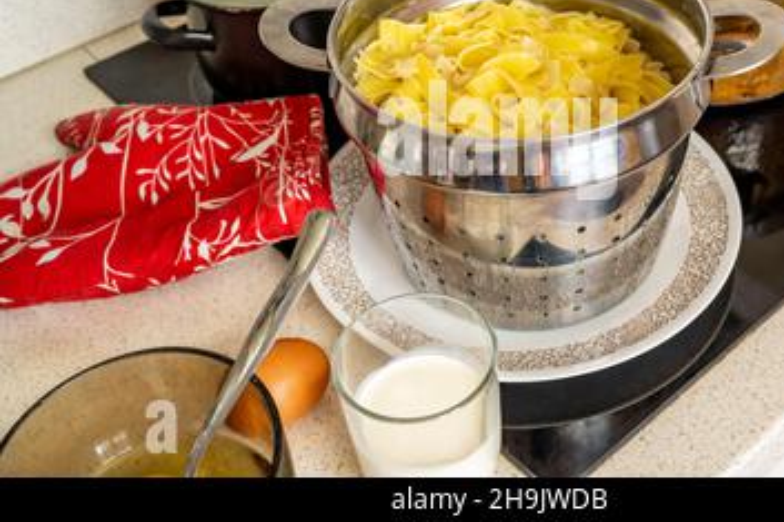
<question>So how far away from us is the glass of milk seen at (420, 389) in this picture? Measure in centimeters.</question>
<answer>Close to 79 cm.</answer>
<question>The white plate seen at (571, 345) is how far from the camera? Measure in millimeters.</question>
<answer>That's 845 mm.</answer>
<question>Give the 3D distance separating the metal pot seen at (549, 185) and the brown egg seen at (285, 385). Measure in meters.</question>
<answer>I'd say 0.18 m.</answer>
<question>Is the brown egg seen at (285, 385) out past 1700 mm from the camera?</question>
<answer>No</answer>
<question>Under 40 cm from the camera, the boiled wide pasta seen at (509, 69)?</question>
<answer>No</answer>
